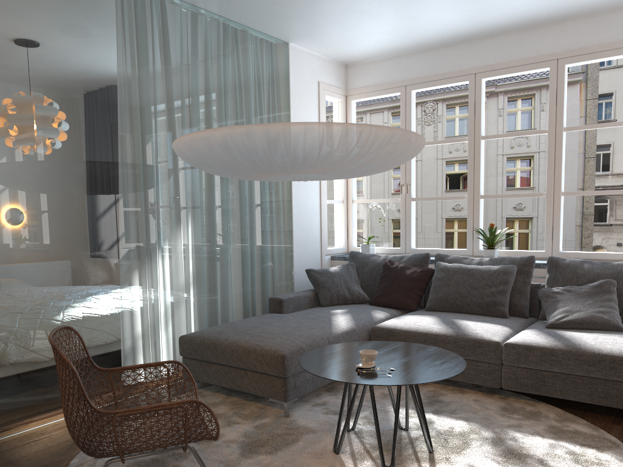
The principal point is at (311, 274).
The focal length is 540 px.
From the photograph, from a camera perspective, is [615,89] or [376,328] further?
[615,89]

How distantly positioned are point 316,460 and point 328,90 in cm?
389

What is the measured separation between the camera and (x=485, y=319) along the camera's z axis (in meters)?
3.95

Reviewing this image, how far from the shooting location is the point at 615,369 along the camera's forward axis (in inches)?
119

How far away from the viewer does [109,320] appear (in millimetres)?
3537

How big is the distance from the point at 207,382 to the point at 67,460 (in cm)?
108

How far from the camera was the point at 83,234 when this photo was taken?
132 inches

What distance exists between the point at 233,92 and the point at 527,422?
3232mm

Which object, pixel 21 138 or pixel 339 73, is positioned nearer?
pixel 21 138

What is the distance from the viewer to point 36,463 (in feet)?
8.89

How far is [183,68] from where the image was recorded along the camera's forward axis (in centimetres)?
393

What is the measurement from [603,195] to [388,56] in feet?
182

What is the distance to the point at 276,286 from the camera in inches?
193

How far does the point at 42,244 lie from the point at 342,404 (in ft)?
6.46

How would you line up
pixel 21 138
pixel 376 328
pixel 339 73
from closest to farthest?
1. pixel 21 138
2. pixel 376 328
3. pixel 339 73

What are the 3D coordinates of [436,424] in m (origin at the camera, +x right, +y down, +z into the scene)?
(0.72, 0.87, 3.09)

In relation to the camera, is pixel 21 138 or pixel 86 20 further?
pixel 86 20

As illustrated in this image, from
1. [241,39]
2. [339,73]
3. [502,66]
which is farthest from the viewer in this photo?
[339,73]

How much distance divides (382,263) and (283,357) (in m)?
1.93

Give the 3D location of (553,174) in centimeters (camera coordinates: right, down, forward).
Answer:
(204, -84, 454)

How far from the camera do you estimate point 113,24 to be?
3.46 meters

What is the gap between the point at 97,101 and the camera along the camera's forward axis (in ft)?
11.1

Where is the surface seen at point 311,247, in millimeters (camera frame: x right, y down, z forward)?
(-3, -264, 5298)
